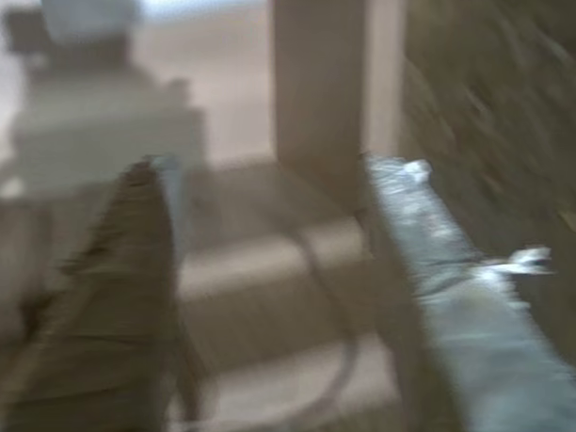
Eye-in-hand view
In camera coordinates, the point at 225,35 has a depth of 37.4 centimeters.
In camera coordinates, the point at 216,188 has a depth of 38.5 centimeters.
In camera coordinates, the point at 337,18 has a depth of 31.2 centimeters.
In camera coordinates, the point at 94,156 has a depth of 36.8 centimeters.
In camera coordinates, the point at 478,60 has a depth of 40.5 centimeters.
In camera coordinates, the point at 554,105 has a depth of 35.8 centimeters.
